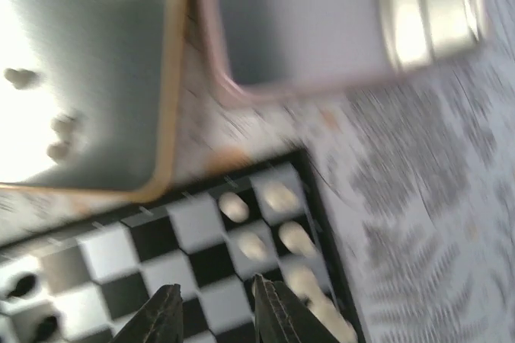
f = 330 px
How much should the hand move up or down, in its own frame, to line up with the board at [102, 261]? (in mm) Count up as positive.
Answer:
-73
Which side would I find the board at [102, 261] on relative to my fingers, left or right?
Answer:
left
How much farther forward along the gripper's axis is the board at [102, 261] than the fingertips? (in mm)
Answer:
109
